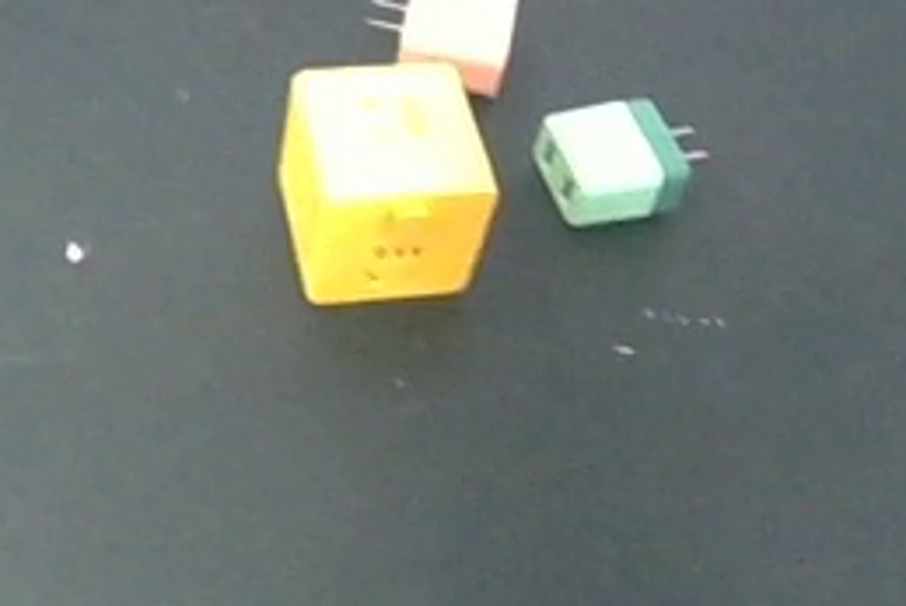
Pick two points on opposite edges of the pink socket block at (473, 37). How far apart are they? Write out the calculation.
True size: about 4.3 cm
Endpoints: (405, 20), (510, 47)
Apparent size = sqrt((510 - 405)^2 + (47 - 20)^2) = 108 px
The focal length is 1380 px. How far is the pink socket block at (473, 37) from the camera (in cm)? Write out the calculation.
Distance = focal length * true size / apparent size = 1380 * 4.3 / 108 = 54.9 cm
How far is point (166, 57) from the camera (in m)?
0.559
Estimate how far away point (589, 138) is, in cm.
51.7
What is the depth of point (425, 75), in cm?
48.0
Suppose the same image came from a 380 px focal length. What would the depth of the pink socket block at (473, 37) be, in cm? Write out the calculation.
Distance = focal length * true size / apparent size = 380 * 4.3 / 108 = 15.1 cm
